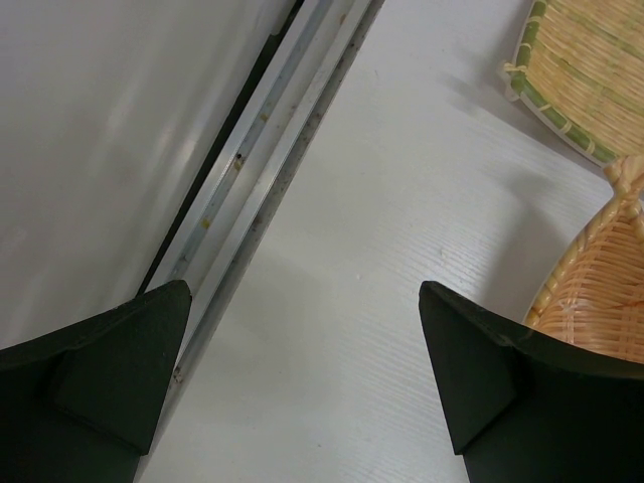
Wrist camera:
<question>In this wrist-camera shot, is the leaf plate near [604, 293] to the right or the left of the metal rail near [263, 191]?</question>
<answer>right</answer>
<question>The leaf plate near [604, 293] stays where it is. Does the metal rail near [263, 191] need to move up or down in the image to get there?</question>
<answer>down</answer>
